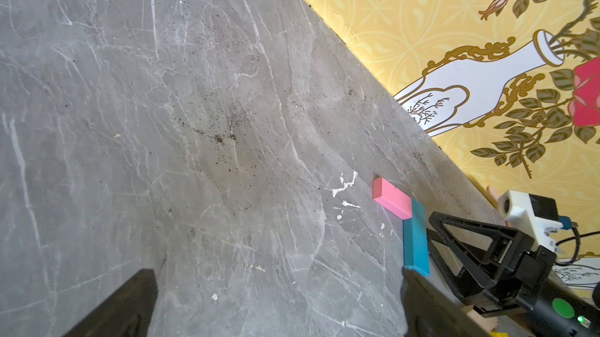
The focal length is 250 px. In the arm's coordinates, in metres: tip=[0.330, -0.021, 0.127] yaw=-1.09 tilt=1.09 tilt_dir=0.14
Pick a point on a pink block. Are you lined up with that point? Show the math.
Pink block: at (388, 196)
Going straight down, the gripper lands at: (186, 289)
Offset right in the picture ≈ 0.237 m
Offset up in the picture ≈ 0.100 m
Picture right, in the arm's axes = (cos(yaw), sin(yaw)) = (cos(-1.09), sin(-1.09)) = (0.462, -0.887)
Picture up, in the arm's axes = (-sin(yaw), cos(yaw)) = (0.887, 0.462)
Move = offset right × picture right + offset up × picture up = 0.237 × (0.462, -0.887) + 0.100 × (0.887, 0.462) = (0.198, -0.164) m
Goal = tip + move = (0.330, -0.021) + (0.198, -0.164) = (0.528, -0.185) m
Length of the move = √(0.198² + (-0.164)²) = 0.257 m
Lined up (within 0.02 m)? 0.257 ≥ 0.02, so no
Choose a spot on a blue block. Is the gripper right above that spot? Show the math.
Blue block: at (415, 225)
Going straight down, the gripper lands at: (186, 289)
Offset right in the picture ≈ 0.283 m
Offset up in the picture ≈ 0.070 m
Picture right, in the arm's axes = (cos(yaw), sin(yaw)) = (cos(-1.09), sin(-1.09)) = (0.462, -0.887)
Picture up, in the arm's axes = (-sin(yaw), cos(yaw)) = (0.887, 0.462)
Move = offset right × picture right + offset up × picture up = 0.283 × (0.462, -0.887) + 0.070 × (0.887, 0.462) = (0.193, -0.219) m
Goal = tip + move = (0.330, -0.021) + (0.193, -0.219) = (0.523, -0.240) m
Length of the move = √(0.193² + (-0.219)²) = 0.292 m
Lined up (within 0.02 m)? 0.292 ≥ 0.02, so no
